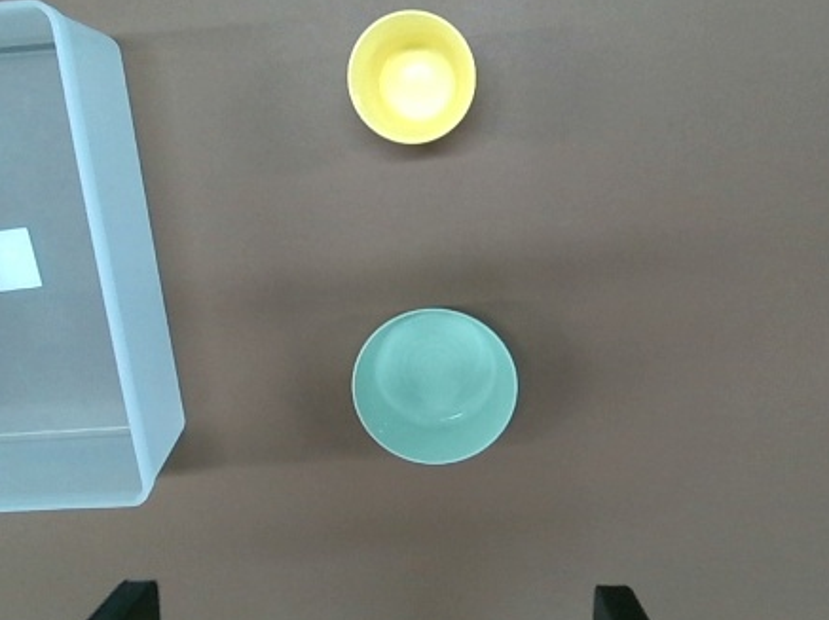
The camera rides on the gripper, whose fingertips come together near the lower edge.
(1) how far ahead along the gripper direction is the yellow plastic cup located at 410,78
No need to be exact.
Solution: I'd say 37 centimetres.
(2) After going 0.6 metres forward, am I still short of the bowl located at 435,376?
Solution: no
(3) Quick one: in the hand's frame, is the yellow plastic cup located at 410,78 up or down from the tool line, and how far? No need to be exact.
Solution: Move the gripper 20 centimetres up.
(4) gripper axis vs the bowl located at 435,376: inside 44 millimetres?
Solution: yes
